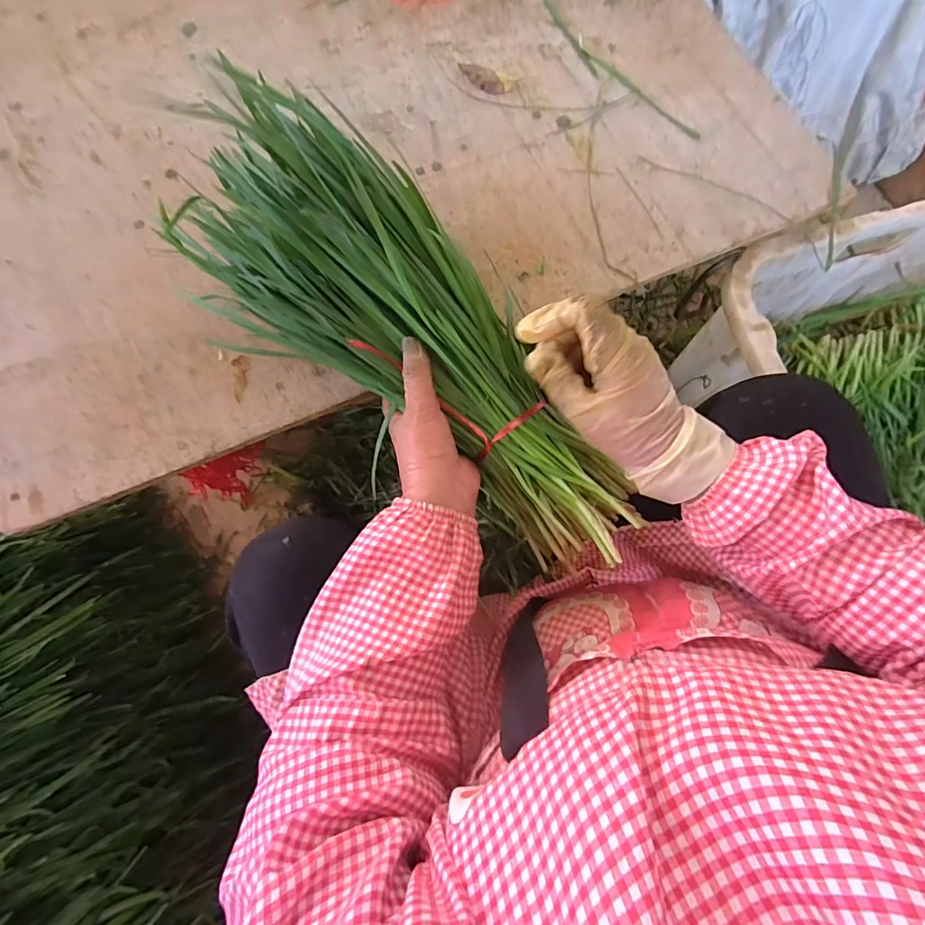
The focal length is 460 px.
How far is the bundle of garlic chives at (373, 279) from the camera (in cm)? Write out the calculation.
Opposite edges: (181, 203), (643, 524)
Physical size ≈ 42.2 cm
Size in pixels = √((643 - 181)² + (524 - 203)²) = 563 px
Depth = focal length × physical size / size in pixels = 460 × 42.2 / 563 = 34.5 cm
